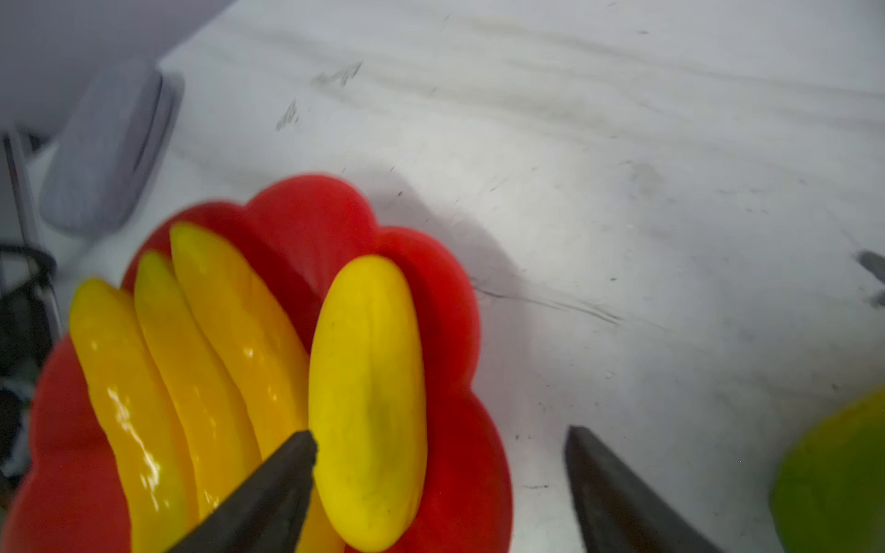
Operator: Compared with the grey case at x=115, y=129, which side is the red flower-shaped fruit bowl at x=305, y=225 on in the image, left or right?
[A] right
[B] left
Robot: A
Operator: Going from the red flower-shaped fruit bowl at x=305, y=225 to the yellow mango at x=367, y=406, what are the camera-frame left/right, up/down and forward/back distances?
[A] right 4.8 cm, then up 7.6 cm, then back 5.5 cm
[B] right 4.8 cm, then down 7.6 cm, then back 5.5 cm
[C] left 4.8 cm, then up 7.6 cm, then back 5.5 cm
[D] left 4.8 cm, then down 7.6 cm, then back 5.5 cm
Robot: B
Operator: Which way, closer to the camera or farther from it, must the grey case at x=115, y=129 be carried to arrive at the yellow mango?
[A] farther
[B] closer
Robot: B
